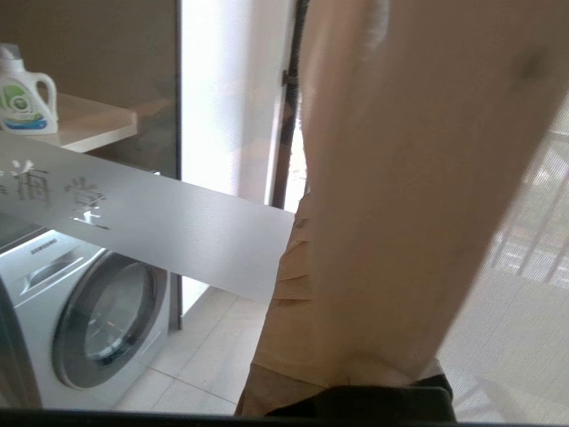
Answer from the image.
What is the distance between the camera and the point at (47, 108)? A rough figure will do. 1.20 metres.
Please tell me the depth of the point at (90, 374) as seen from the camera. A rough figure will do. 1.18 metres.
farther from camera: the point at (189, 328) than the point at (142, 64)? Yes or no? Yes.
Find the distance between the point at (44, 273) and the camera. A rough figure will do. 0.96 metres.
